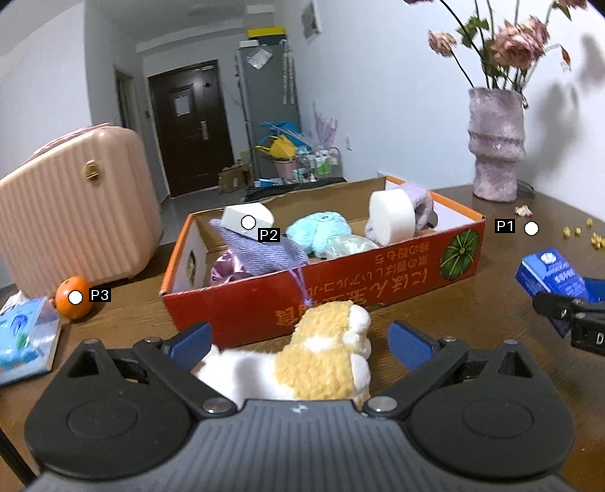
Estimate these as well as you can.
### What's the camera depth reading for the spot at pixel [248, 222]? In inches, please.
9.5

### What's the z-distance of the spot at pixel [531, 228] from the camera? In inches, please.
14.6

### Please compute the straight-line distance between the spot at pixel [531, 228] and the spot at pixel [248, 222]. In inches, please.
18.2

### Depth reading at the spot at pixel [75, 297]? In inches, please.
11.4

